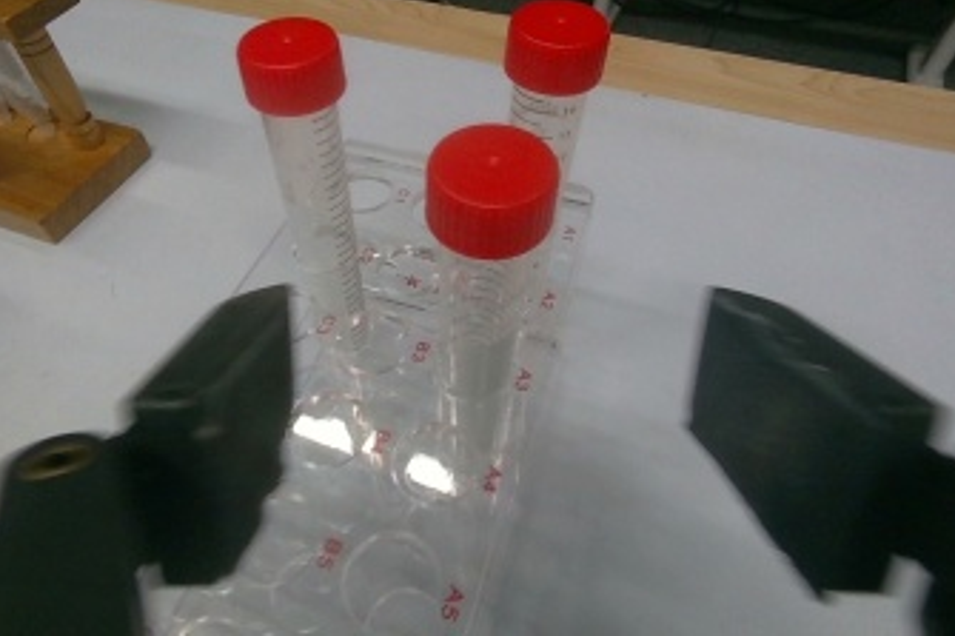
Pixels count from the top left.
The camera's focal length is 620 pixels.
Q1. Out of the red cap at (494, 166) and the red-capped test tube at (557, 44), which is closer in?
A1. the red cap

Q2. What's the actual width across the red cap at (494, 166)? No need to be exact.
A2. 2 centimetres

